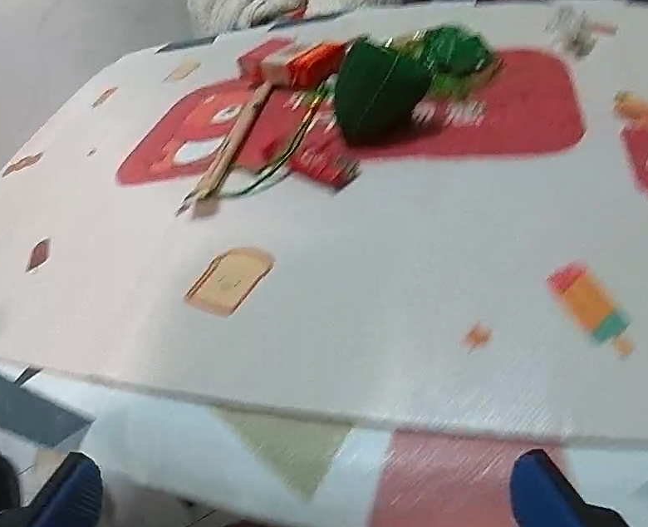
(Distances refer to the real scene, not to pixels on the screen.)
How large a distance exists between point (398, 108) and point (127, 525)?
2.398 feet

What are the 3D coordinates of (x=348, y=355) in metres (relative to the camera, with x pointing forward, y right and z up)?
(0.220, 0.011, -0.040)

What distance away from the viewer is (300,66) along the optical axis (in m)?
0.42

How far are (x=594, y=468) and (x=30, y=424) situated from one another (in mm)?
288

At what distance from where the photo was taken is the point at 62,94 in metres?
1.06

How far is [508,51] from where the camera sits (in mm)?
400

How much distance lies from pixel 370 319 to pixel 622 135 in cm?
20.8

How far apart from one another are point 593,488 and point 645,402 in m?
0.04

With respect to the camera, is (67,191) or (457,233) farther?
(67,191)

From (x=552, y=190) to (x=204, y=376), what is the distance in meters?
0.21

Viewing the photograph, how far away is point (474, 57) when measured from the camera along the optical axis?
380mm

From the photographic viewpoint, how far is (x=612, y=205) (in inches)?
9.40

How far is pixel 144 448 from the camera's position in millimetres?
220

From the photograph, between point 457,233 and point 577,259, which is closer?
point 577,259

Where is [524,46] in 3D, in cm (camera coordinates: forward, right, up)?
(40.2, 17.7, 19.6)

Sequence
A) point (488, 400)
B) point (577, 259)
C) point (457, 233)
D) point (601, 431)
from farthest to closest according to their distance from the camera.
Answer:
point (457, 233) > point (577, 259) > point (488, 400) > point (601, 431)

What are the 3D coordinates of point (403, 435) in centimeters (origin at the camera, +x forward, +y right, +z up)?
(18.8, 3.1, -6.6)

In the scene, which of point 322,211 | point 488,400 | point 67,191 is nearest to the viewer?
point 488,400

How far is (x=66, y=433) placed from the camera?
0.787ft

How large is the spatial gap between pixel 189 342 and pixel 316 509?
0.11 metres

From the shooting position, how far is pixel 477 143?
0.31 metres

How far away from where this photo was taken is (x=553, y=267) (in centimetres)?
22.3

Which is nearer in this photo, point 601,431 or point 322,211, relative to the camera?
point 601,431
